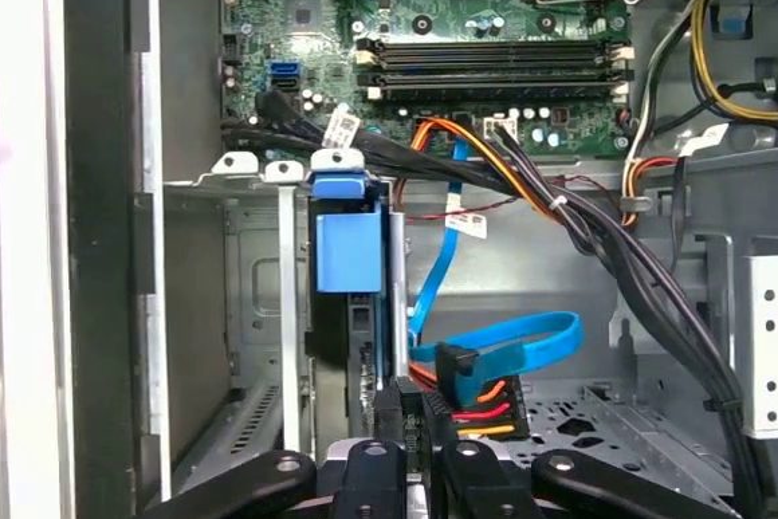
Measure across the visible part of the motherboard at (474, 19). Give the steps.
Physical span ≈ 24.3 cm
Opposite edges: (223, 19), (628, 19)
Span in the image = 628 - 223 = 405 px
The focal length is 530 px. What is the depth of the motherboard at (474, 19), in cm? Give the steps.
Depth = focal length × physical span / span in the image = 530 × 24.3 / 405 = 31.8 cm
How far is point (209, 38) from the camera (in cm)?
28.6
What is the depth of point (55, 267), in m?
0.336
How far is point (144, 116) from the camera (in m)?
0.166
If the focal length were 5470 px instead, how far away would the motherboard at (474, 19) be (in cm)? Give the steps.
Depth = focal length × physical span / span in the image = 5470 × 24.3 / 405 = 328.2 cm
